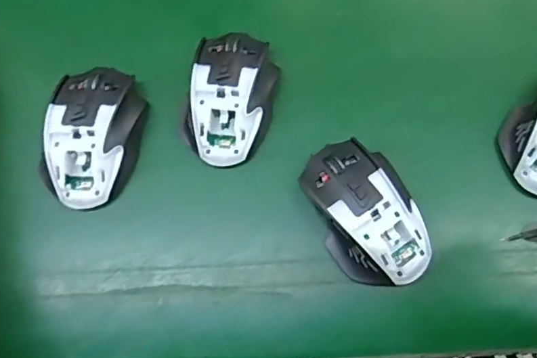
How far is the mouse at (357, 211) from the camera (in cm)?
39.0
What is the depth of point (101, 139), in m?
0.396
